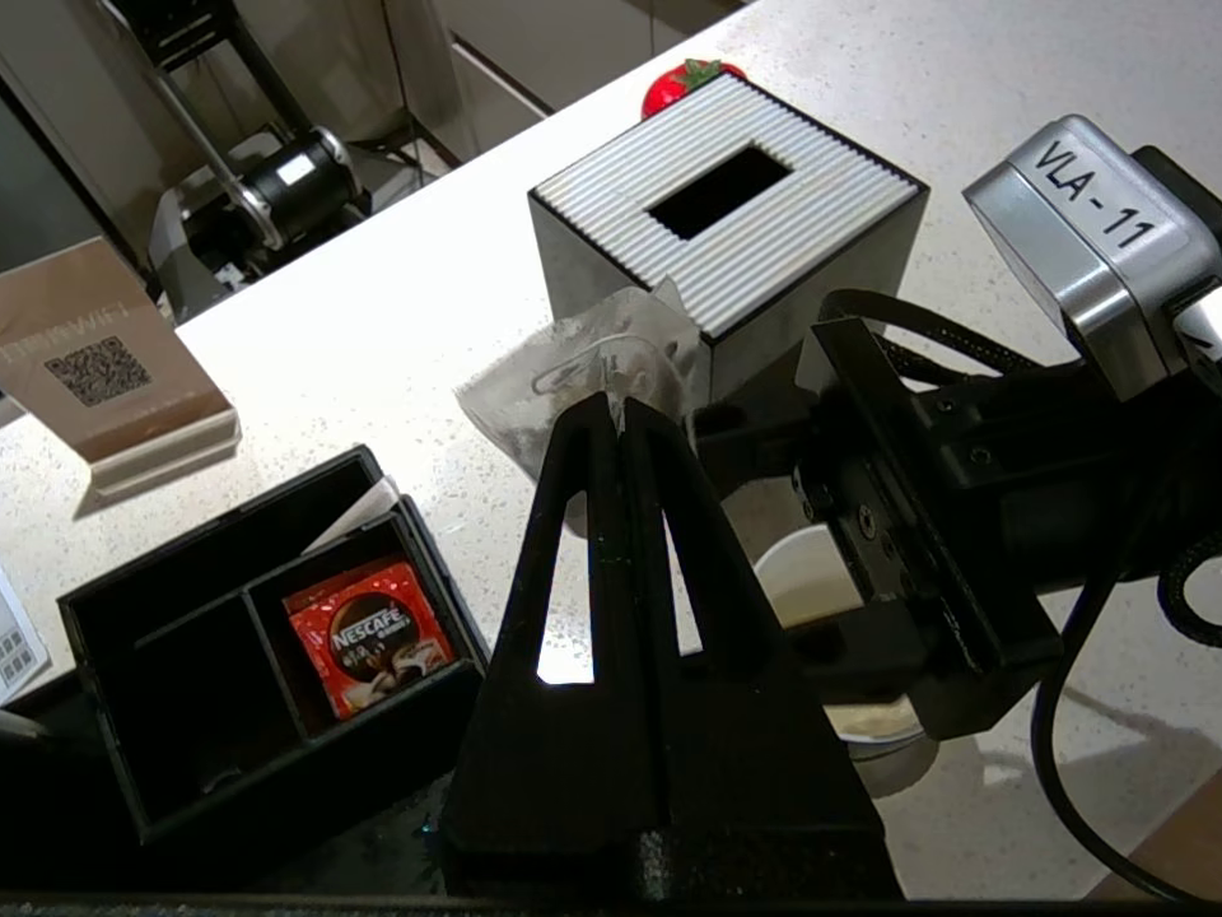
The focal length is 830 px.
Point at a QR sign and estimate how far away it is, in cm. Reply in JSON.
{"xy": [99, 371], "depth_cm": 48.4}
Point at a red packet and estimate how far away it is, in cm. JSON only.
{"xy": [372, 638], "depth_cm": 40.7}
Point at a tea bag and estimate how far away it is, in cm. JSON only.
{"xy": [581, 367], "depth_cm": 14.0}
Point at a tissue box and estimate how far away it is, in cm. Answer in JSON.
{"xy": [730, 191], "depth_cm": 40.6}
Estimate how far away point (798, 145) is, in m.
0.395
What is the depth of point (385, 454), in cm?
51.9
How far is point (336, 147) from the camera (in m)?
1.297
